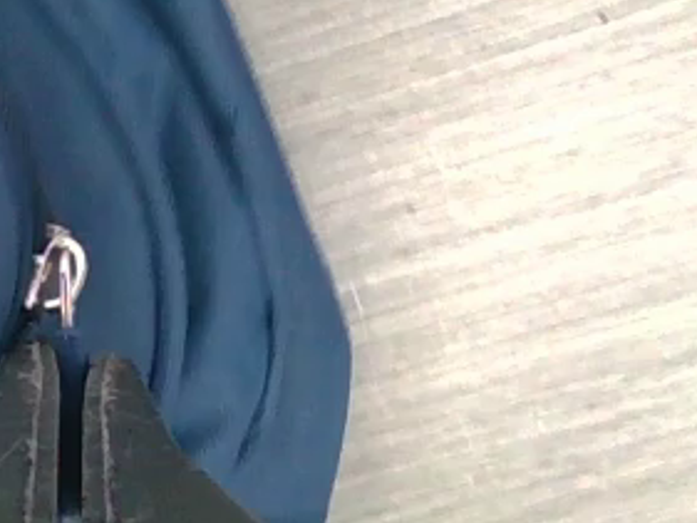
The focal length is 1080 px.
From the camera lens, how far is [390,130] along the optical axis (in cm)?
25.2

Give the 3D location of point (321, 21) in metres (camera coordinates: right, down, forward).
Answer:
(-0.007, -0.054, 0.245)

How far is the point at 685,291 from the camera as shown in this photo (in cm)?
26.7

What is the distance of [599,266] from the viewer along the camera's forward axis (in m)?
0.264

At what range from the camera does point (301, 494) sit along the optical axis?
220 millimetres

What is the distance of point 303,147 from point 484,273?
51 mm

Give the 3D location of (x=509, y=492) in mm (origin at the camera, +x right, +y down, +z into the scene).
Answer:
(36, 55, 270)

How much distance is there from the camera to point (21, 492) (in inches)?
3.51

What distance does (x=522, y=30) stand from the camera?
9.93 inches

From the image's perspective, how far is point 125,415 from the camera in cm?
11.2

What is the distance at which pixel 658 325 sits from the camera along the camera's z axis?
26.8 cm

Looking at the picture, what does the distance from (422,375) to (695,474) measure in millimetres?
68

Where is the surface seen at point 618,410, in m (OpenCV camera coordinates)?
(0.060, 0.035, 0.270)

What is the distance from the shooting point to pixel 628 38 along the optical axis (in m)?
0.256
